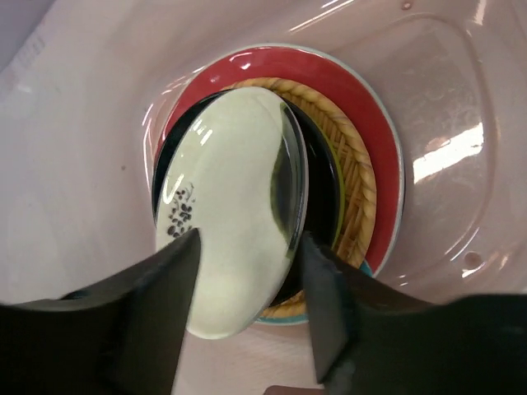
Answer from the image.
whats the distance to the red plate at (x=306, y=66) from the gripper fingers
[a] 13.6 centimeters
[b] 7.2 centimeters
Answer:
a
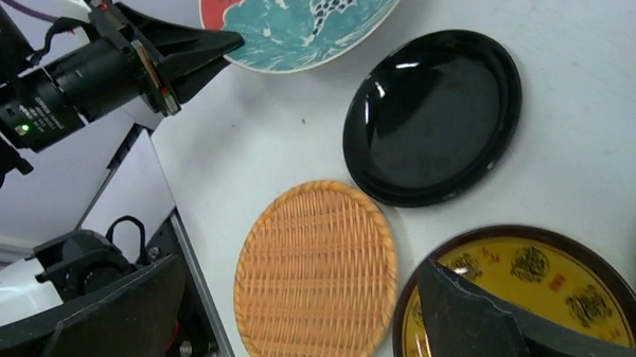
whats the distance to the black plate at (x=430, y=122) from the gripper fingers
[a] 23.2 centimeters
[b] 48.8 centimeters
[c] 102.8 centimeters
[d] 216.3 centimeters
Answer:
a
